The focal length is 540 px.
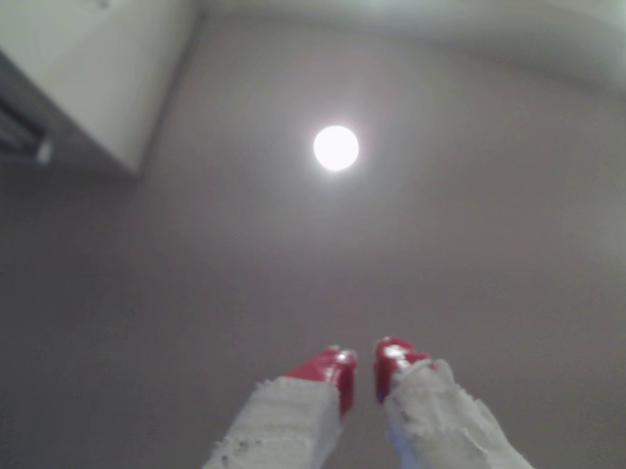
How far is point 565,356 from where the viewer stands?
2.449 feet

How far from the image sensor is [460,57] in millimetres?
850

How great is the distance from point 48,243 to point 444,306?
648 mm

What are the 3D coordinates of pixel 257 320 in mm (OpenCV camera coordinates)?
(-81, 125, 769)

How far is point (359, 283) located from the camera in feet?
2.543

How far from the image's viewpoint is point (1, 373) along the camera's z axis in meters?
0.765

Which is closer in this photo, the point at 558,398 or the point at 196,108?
the point at 558,398

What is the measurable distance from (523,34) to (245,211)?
541 mm

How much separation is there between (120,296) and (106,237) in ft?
0.319

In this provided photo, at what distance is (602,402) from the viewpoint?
28.69 inches

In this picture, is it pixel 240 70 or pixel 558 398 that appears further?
pixel 240 70

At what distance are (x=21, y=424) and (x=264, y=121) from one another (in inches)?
26.66

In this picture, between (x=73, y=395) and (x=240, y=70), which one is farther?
(x=240, y=70)

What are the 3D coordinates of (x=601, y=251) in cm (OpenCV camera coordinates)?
(47.8, 2.6, 77.8)

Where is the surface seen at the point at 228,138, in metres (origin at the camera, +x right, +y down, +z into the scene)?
(-0.132, -0.151, 0.823)

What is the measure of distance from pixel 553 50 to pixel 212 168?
1.985 ft

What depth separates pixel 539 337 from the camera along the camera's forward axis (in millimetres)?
753

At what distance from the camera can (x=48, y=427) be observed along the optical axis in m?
0.747

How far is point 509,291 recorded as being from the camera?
768 millimetres

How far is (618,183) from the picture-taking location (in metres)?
0.802

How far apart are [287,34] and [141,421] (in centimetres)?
68.1
